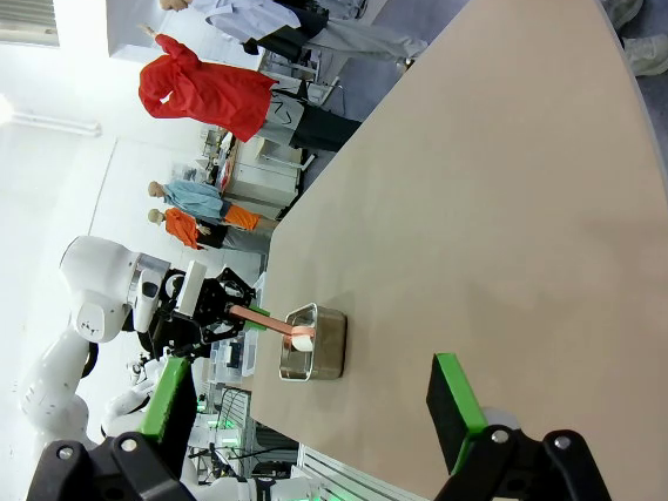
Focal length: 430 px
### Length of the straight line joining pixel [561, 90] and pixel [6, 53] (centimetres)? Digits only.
541.0

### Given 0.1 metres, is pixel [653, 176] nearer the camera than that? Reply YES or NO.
NO.

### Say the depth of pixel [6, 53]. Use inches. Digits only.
134.6

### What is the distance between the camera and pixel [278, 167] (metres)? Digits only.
4.747

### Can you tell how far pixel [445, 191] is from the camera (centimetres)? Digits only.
48.4

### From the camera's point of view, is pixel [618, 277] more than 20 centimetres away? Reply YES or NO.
YES.

